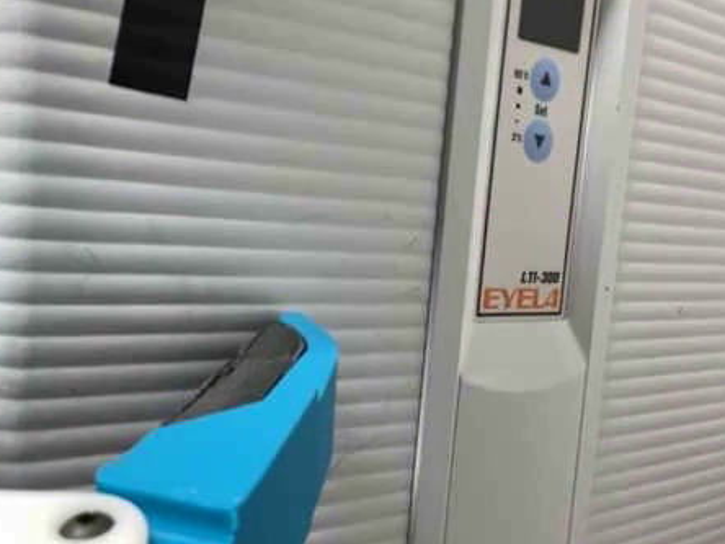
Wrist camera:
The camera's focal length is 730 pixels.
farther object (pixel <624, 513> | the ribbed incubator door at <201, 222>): pixel <624, 513>
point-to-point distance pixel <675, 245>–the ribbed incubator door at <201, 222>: 114 mm
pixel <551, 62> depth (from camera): 152 mm
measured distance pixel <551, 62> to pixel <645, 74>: 25 mm
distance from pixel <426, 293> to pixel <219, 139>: 52 mm
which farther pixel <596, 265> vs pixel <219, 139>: pixel <596, 265>
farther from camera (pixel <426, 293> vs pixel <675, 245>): pixel <675, 245>
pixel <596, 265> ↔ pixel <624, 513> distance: 62 mm
